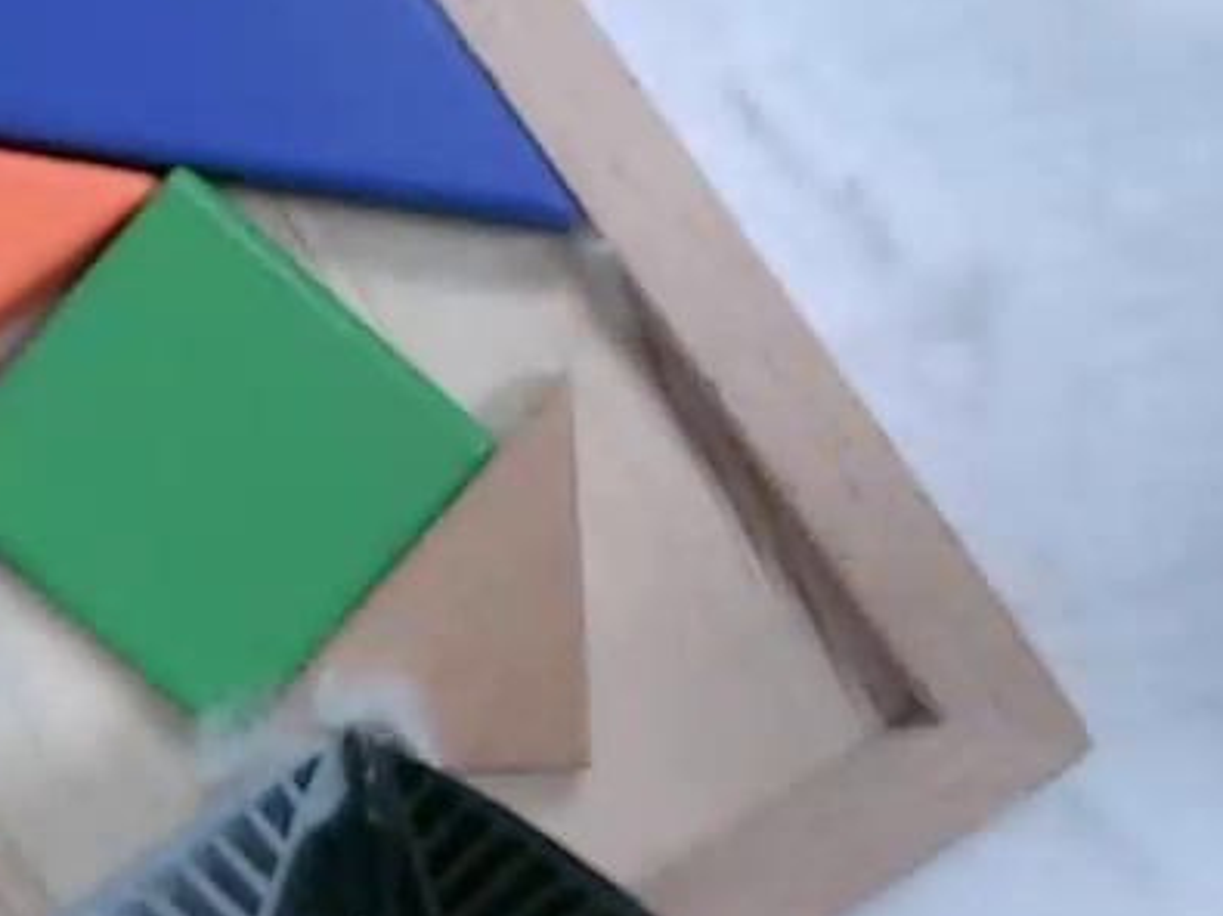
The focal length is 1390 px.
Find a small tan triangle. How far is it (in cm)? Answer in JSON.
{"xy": [490, 611], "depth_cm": 12.3}
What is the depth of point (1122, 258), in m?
0.12
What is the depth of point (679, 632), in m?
0.12
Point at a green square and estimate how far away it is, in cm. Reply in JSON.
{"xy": [199, 478], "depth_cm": 11.7}
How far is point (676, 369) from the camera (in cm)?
12.1
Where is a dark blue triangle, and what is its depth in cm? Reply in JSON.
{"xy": [212, 10], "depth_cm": 11.4}
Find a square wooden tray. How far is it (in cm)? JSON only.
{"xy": [815, 521], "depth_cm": 11.8}
